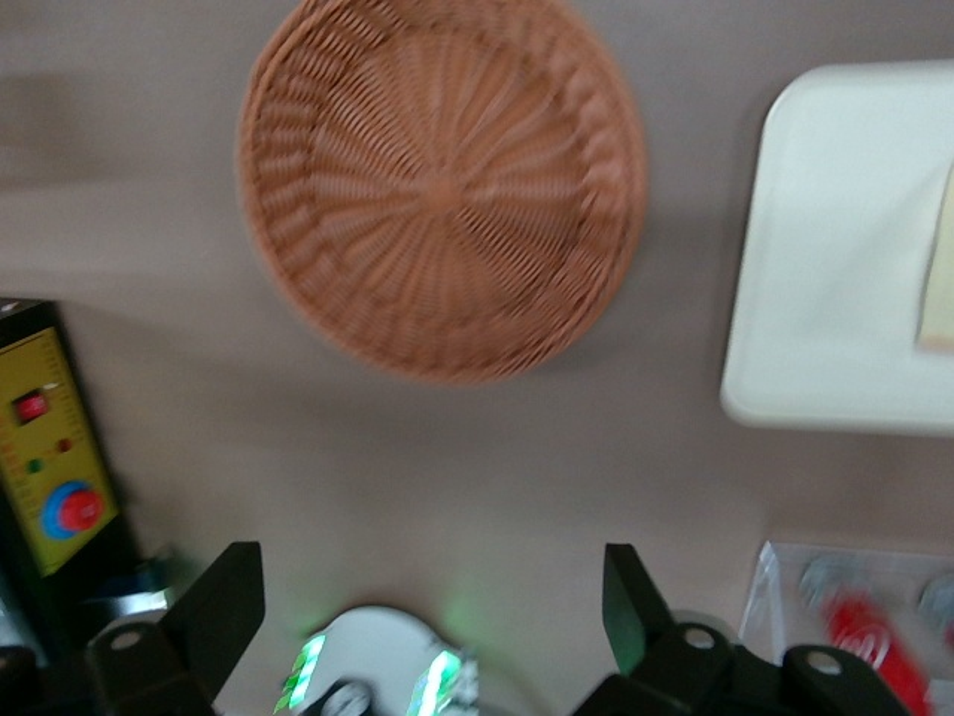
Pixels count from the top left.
In the wrist camera's image, what's the vertical gap between the basket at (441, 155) and the gripper's pointing direction? In m, please.
Up 0.163 m.

how much further does the gripper need to advance to be level with the basket
In m, please.
Approx. 0.304 m.

